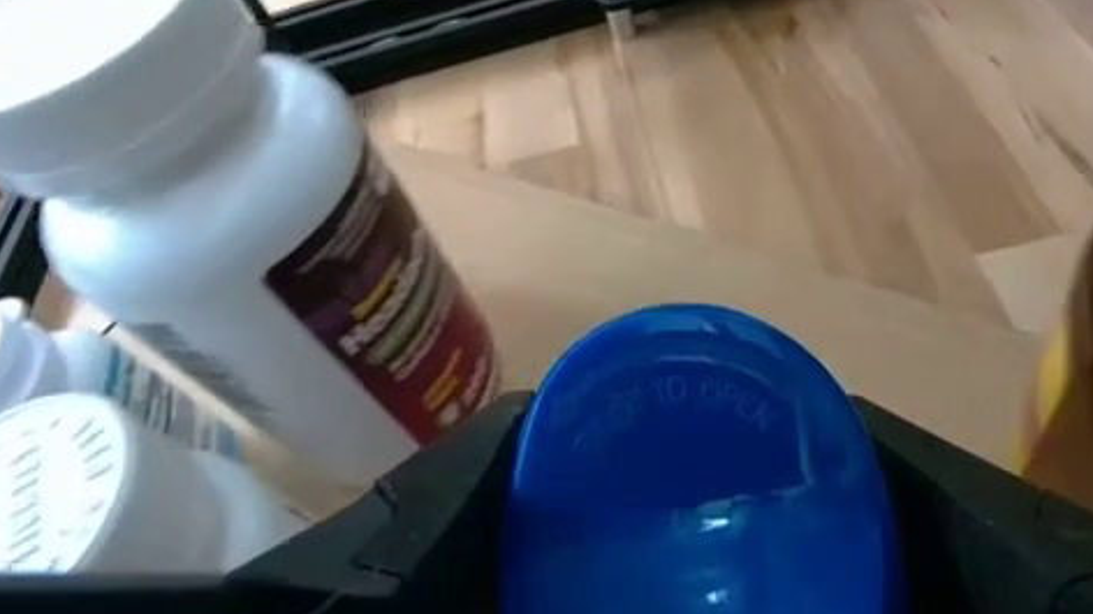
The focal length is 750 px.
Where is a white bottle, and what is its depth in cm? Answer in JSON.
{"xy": [207, 202], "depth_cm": 13.4}
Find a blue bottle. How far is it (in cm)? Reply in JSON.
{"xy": [698, 503], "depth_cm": 8.1}
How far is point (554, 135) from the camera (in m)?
0.349
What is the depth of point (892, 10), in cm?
35.2
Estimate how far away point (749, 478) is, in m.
0.081
